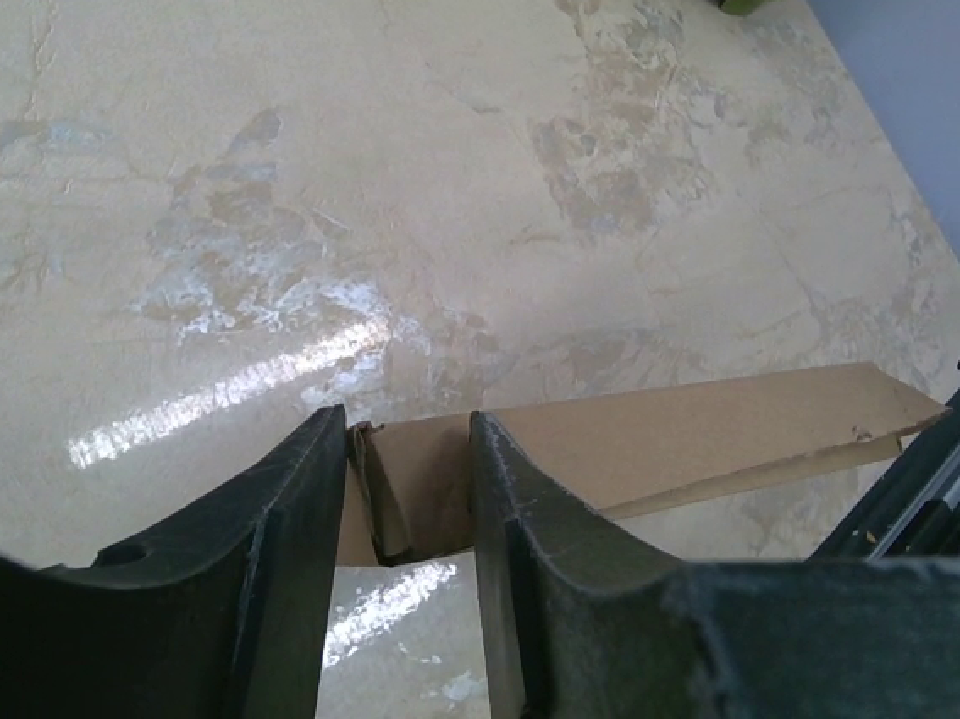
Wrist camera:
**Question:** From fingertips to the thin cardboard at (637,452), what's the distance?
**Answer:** about 6.3cm

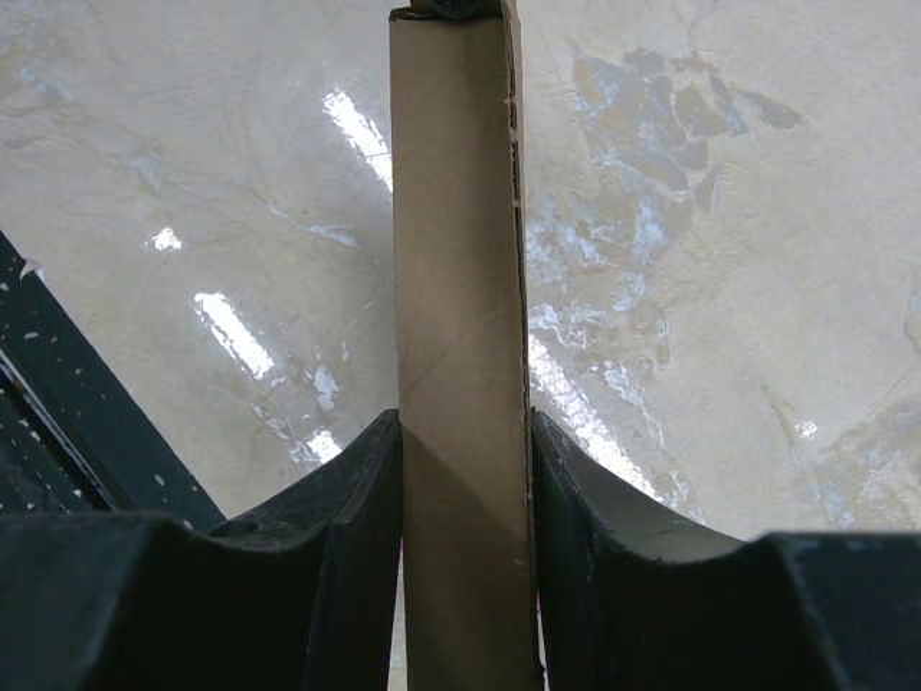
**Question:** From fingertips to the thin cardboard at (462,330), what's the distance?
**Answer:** about 2.8cm

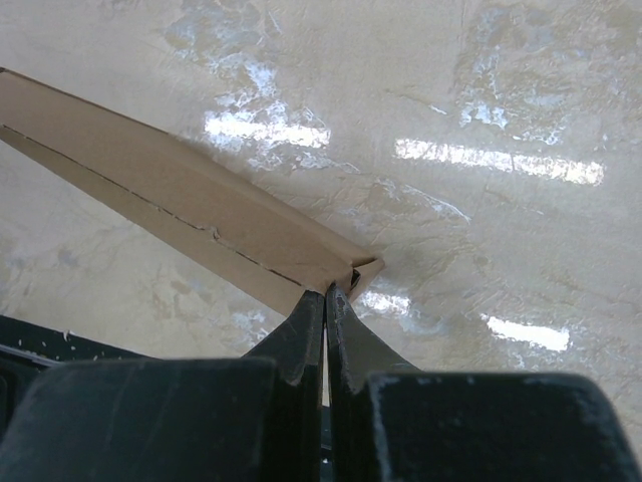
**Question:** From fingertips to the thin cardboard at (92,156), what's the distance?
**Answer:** about 13.0cm

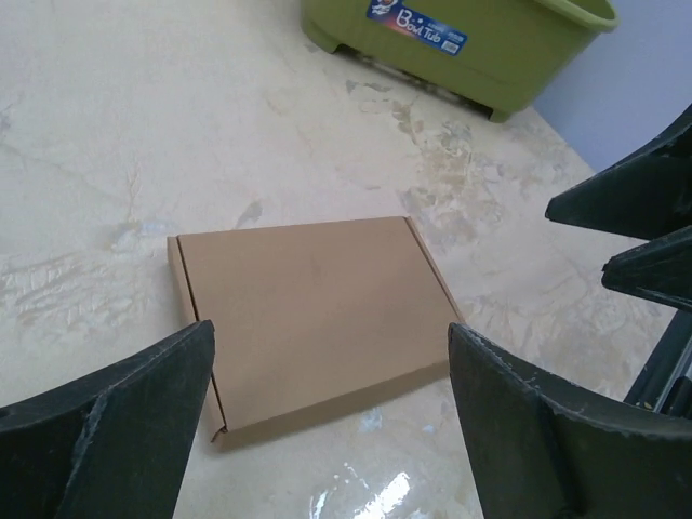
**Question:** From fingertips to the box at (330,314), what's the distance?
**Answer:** about 14.6cm

